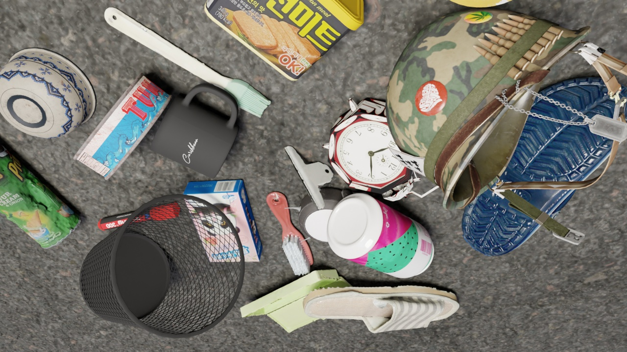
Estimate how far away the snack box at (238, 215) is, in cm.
70.8
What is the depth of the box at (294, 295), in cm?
81.1
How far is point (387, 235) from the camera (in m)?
0.586
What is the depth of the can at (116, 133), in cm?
54.5
